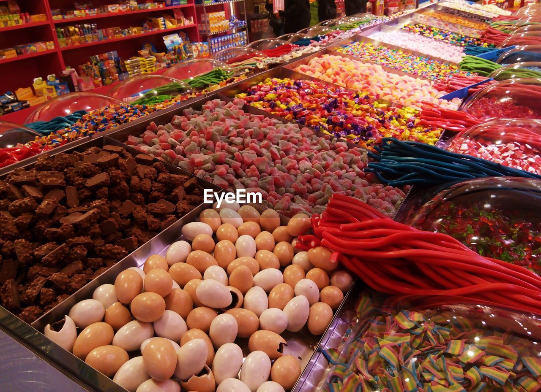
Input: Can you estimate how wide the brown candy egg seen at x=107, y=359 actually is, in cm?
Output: Approximately 3.5 centimetres.
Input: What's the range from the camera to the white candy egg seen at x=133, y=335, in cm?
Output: Approximately 60.3 centimetres.
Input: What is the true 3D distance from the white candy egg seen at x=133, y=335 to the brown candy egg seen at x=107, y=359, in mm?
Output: Approximately 39 millimetres.
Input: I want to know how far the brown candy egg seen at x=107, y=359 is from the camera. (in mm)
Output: Approximately 582 millimetres.
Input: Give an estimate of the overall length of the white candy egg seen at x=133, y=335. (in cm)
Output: Approximately 5.1 centimetres.
